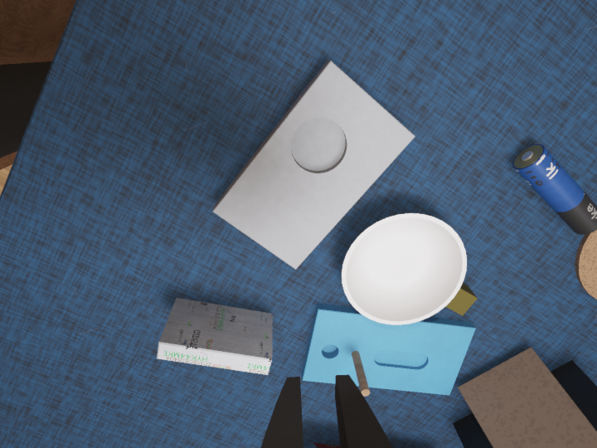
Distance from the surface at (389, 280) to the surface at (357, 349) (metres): 0.062 metres
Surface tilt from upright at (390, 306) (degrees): 38°
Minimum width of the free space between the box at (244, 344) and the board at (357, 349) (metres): 0.032 metres
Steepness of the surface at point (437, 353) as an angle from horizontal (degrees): 0°
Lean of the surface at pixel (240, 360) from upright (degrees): 89°
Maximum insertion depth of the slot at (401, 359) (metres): 0.003 metres
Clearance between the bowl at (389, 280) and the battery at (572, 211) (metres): 0.055 metres
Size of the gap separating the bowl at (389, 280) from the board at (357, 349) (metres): 0.011 metres
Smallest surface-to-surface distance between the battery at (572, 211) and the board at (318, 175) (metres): 0.072 metres
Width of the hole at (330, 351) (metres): 0.013 metres
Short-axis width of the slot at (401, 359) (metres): 0.016 metres
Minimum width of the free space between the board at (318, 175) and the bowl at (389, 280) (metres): 0.016 metres
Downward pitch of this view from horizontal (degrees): 67°
